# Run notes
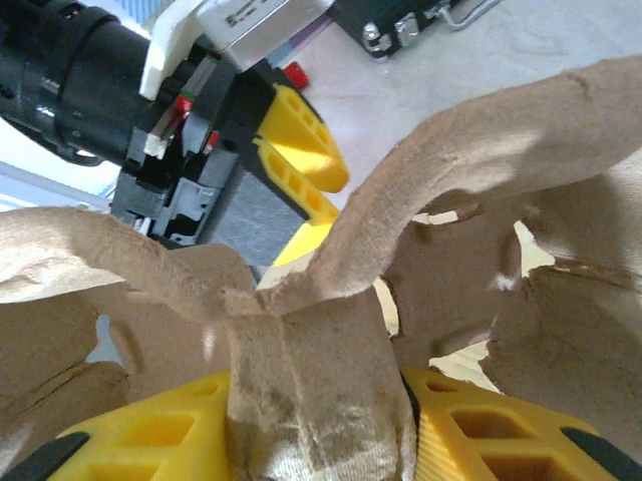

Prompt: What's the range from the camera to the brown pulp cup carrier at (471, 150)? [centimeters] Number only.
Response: 6.2

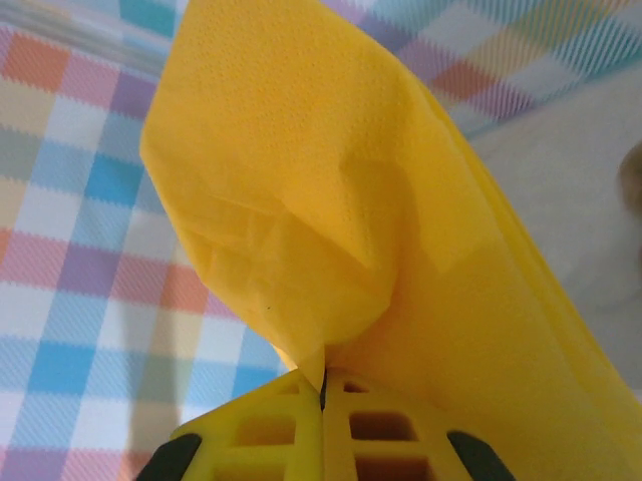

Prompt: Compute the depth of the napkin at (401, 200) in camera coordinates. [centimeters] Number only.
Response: 9.6

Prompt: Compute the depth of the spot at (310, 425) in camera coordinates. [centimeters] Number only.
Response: 6.5

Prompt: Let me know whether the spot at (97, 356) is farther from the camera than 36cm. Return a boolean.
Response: true

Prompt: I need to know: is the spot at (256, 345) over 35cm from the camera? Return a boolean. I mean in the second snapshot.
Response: true

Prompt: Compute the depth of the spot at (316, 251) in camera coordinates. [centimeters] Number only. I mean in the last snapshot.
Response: 9.5

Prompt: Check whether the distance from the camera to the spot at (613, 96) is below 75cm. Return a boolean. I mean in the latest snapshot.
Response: true

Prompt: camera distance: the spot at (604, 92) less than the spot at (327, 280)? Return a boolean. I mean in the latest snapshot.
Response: false

